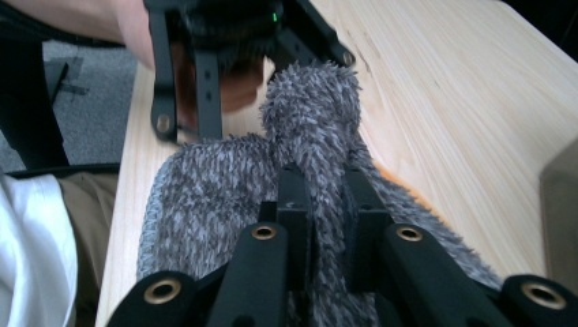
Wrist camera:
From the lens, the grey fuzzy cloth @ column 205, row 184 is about 3.9 inches away.
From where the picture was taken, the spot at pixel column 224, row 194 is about 3.8 inches away.
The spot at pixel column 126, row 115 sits 43.7 inches from the camera.
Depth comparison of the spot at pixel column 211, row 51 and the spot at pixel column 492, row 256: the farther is the spot at pixel column 492, row 256.
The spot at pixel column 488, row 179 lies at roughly 11.1 inches from the camera.
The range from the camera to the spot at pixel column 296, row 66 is 5.0 inches.
